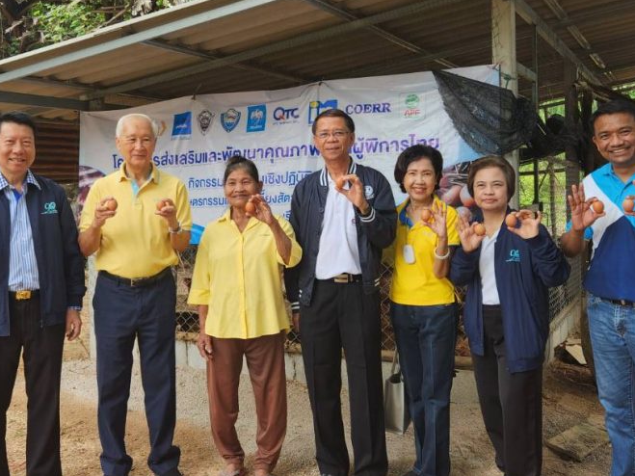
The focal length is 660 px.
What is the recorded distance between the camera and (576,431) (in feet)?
14.2

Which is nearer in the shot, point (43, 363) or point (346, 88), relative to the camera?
point (43, 363)

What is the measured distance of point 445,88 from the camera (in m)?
4.08

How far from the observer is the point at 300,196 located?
340 cm

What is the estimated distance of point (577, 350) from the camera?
6.43m

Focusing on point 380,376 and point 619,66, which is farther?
point 619,66

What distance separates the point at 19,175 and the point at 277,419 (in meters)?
1.78

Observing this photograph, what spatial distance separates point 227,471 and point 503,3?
3075 mm

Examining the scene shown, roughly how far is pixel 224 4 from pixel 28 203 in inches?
63.0

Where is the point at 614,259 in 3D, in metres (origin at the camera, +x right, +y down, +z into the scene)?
(1.24, 0.08, 2.94)

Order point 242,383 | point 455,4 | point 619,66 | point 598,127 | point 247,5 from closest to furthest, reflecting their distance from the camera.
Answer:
1. point 598,127
2. point 247,5
3. point 455,4
4. point 242,383
5. point 619,66

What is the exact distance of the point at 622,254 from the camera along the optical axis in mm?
2907

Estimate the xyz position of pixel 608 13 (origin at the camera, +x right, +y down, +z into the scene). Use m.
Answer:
(2.27, -1.77, 5.27)

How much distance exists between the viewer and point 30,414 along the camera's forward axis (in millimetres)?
3231

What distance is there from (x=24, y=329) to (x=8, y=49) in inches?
369

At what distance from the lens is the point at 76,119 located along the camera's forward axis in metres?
6.59

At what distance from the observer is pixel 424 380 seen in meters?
3.30

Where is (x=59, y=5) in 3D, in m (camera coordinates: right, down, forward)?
(-3.78, -3.40, 9.20)

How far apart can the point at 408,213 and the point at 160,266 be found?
1265 mm

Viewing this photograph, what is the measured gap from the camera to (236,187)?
3.24 metres

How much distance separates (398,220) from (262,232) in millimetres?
681

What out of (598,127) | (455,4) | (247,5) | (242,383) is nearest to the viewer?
(598,127)

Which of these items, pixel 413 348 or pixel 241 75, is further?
pixel 241 75
